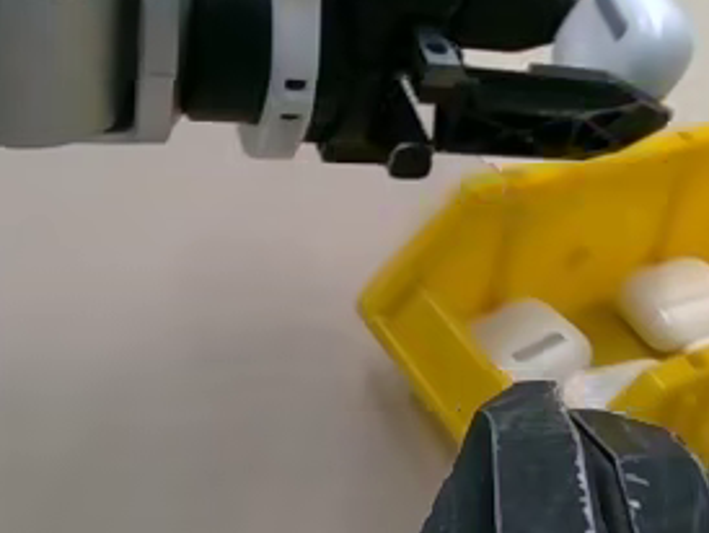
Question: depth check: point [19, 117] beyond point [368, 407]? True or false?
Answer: false

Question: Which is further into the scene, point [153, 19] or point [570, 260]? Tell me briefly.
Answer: It would be point [570, 260].

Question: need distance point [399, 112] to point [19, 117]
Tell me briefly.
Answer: I'd say 3.8 inches.

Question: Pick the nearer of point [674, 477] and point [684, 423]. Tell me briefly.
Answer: Point [674, 477], I think.

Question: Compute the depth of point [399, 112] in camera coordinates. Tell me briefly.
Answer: It's about 11.5 inches away.

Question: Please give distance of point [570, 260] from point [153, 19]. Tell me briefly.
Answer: Best guess: 7.2 inches.

